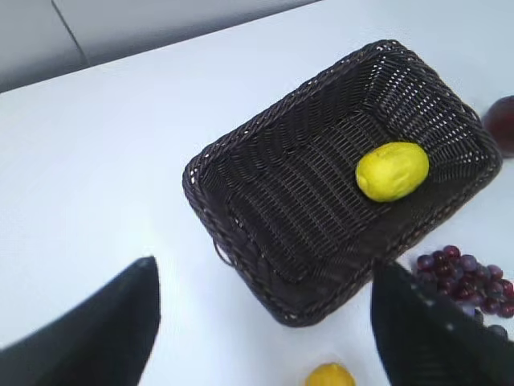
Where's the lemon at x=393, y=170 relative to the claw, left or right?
The lateral correction needed for the lemon at x=393, y=170 is to the right.

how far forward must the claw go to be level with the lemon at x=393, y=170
Measured along the approach axis, the fingertips are short of the lemon at x=393, y=170 by 0.338 meters.

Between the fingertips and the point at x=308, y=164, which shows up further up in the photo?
In the photo, the point at x=308, y=164 appears further up.

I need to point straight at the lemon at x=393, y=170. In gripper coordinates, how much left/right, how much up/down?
To center the lemon at x=393, y=170 on the tool axis, the gripper moves 0.154 meters to the right and 0.081 meters down.

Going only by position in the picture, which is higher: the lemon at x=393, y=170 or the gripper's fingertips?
The lemon at x=393, y=170 is higher in the picture.

